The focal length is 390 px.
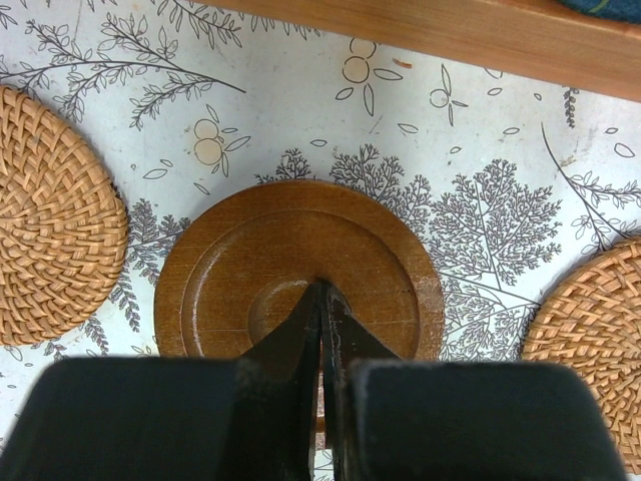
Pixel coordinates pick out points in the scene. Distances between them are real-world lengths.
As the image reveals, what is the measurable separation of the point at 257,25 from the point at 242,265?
3.33 inches

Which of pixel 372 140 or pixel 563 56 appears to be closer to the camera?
pixel 563 56

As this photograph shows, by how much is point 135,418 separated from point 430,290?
0.398 feet

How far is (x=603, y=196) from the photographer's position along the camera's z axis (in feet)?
0.485

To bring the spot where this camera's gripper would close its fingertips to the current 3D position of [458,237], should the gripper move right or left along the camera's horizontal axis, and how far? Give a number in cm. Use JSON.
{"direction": "right", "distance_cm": 5.2}

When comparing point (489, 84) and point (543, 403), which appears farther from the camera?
point (489, 84)

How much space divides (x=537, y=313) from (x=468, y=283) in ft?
0.104

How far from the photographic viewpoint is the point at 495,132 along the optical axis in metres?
0.143

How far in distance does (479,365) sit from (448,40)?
115 mm

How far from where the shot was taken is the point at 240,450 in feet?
0.099

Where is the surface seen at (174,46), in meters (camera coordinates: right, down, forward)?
(-0.052, -0.070, 0.136)

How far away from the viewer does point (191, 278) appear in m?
0.144

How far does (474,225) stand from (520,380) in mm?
126

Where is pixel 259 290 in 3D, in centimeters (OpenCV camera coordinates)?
(-2.4, 1.7, 15.0)

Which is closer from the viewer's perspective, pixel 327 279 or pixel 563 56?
pixel 563 56

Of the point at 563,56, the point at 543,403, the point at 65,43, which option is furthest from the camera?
the point at 65,43

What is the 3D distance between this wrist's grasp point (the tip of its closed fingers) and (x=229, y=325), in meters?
0.038

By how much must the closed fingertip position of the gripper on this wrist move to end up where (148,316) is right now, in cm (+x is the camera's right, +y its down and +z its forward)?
(-7.0, 1.0, 0.8)

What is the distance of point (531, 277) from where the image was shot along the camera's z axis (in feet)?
0.508

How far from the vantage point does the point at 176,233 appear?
5.92 inches

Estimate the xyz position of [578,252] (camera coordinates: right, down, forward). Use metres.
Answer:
(0.100, 0.003, 0.152)

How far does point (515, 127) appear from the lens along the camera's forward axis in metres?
0.142

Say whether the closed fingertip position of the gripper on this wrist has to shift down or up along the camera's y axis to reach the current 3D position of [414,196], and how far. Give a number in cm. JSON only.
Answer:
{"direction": "up", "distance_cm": 3.7}

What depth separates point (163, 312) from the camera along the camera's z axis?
0.146 metres

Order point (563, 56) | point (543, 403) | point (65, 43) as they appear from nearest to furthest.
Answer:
point (543, 403) < point (563, 56) < point (65, 43)

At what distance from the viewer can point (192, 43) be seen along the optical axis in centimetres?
13.6
